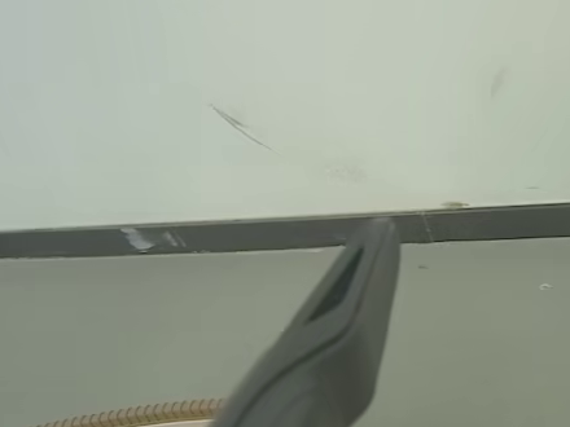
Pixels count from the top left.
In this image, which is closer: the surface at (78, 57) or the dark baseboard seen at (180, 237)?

surface at (78, 57)

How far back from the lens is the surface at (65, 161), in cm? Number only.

76.4

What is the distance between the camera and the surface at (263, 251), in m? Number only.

0.756

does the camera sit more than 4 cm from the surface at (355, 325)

Yep.

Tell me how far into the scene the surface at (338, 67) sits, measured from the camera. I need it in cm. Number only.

54.8

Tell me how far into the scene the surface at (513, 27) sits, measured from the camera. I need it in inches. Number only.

18.1

